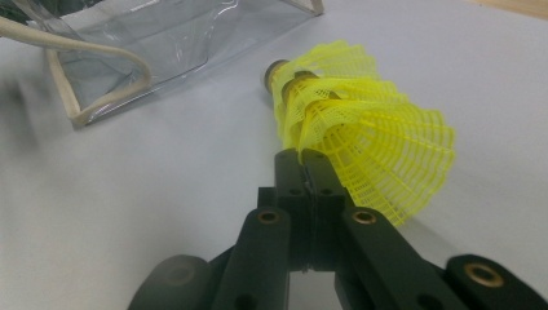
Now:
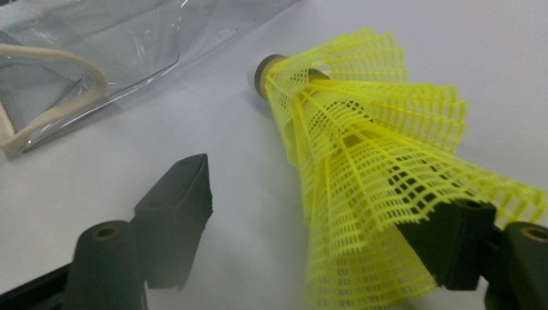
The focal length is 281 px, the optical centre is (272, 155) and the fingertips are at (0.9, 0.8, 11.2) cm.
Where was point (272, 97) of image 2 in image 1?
[274, 92]
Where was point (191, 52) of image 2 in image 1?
[219, 55]
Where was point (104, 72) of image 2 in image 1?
[150, 68]
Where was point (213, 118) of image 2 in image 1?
[230, 108]
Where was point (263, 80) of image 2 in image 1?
[270, 79]
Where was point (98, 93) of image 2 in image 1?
[144, 84]
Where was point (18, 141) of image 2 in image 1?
[84, 116]
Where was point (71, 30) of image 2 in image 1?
[130, 33]
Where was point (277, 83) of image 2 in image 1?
[278, 80]
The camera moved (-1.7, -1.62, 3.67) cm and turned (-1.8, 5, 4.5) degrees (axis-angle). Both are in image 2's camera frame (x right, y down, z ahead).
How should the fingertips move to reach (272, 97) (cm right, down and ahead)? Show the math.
In image 1: (274, 92)
Lens distortion: small
With the camera's turn undone = (274, 92) rotated by (1.8, -5, -4.5) degrees = (244, 83)
Parallax in x = 244 - 272 = -28 px
Pixels from centre = 244 - 272 = -28 px
Depth = (focal length × move right - pixels from centre × move ahead) / parallax = (281 × (-1.7) - (-28) × 3.67) / (-28) = (-477.7 - (-102.76)) / (-28) = -374.94 / (-28) = 13.4 cm
Right of the camera = (x - centre x) × depth / focal length = (272 - 272) × 13.4 / 281 = 0.0 cm
Down from the camera = (y - centre y) × depth / focal length = (97 - 155) × 13.4 / 281 = -2.8 cm
From the fingertips = (right, down, depth) - fingertips = (0.0, -2.8, 13.4) - (0.9, 0.8, 11.2) = (-0.9, -3.6, 2.2) cm
Is that point where the fingertips would close? no
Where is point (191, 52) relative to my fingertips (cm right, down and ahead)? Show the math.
In image 1: (219, 55)
Lens distortion: small
With the camera's turn undone = (219, 55) rotated by (1.8, -5, -4.5) degrees = (184, 48)
Parallax in x = 184 - 191 = -7 px, too small to triangulate
Estimated depth ≈ 20.9 cm
Right of the camera = (x - centre x) × depth / focal length = (191 - 272) × 20.9 / 281 = -6.0 cm
Down from the camera = (y - centre y) × depth / focal length = (52 - 155) × 20.9 / 281 = -7.7 cm
From the fingertips = (right, down, depth) - fingertips = (-6.0, -7.7, 20.9) - (0.9, 0.8, 11.2) = (-6.9, -8.5, 9.7) cm
Is that point where the fingertips would close? no
